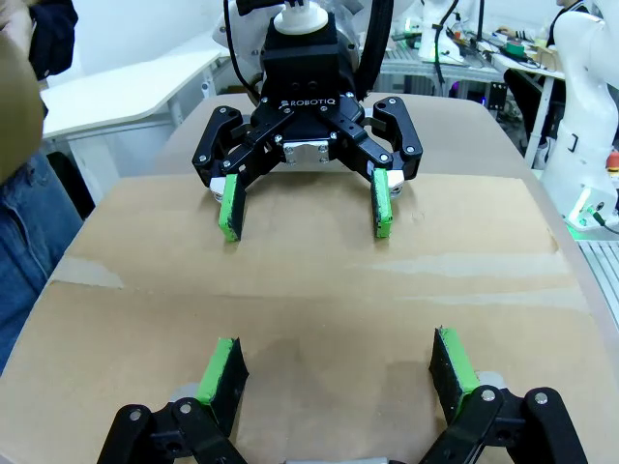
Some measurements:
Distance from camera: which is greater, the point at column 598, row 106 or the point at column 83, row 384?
point at column 598, row 106
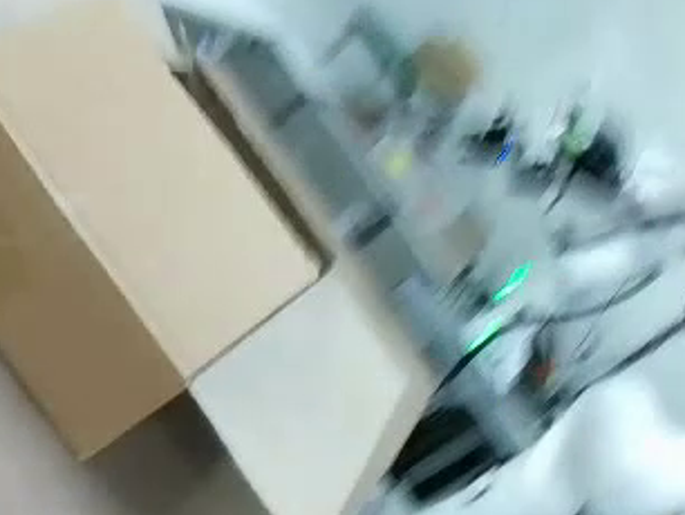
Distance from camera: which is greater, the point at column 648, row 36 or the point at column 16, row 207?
point at column 648, row 36
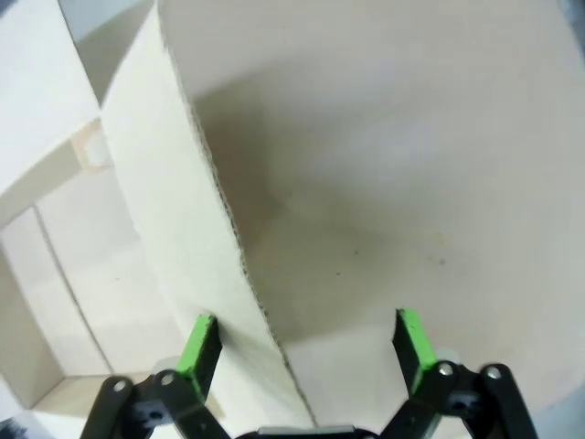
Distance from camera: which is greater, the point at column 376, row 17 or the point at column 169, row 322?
point at column 169, row 322
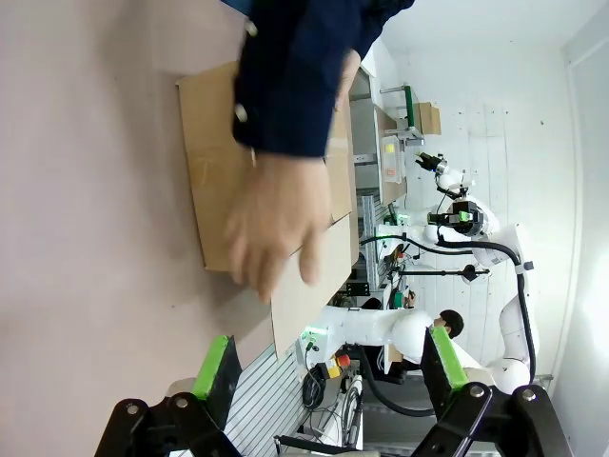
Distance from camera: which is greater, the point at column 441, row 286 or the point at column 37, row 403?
point at column 441, row 286
